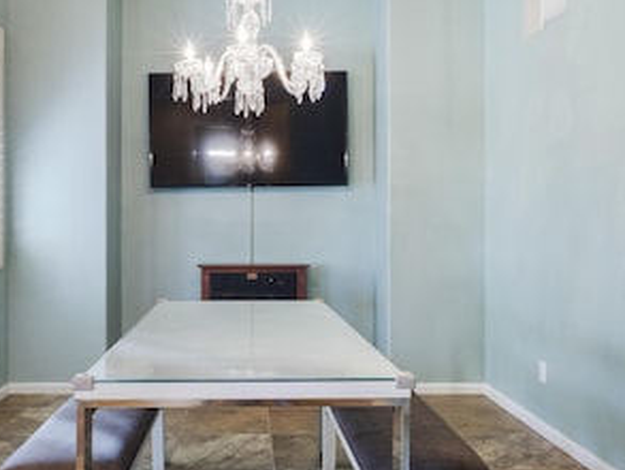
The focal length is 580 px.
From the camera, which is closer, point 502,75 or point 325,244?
point 502,75

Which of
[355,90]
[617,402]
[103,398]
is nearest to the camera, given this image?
[103,398]

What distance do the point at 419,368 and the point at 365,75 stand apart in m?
2.23

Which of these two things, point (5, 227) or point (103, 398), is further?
point (5, 227)

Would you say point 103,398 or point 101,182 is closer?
point 103,398

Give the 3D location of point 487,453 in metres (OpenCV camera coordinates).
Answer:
(0.87, 1.11, 3.13)

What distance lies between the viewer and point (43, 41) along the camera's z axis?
3.79 meters

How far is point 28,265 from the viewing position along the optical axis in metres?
3.80

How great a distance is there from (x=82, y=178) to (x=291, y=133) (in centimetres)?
157

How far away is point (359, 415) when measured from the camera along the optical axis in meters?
2.07

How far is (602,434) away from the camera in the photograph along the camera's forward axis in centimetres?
287

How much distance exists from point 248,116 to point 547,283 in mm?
2327

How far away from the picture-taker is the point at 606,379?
111 inches

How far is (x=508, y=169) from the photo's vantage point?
383 cm

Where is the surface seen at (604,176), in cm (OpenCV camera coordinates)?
(133, -28, 282)

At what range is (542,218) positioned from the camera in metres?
3.40

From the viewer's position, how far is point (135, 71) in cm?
439

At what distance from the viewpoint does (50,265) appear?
381 cm

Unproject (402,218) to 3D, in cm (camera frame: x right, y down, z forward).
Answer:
(60, -12, 412)

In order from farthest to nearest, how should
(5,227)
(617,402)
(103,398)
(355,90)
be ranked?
(355,90) > (5,227) > (617,402) > (103,398)

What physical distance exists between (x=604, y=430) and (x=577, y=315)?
0.54m

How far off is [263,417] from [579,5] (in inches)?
111

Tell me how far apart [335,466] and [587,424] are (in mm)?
1237
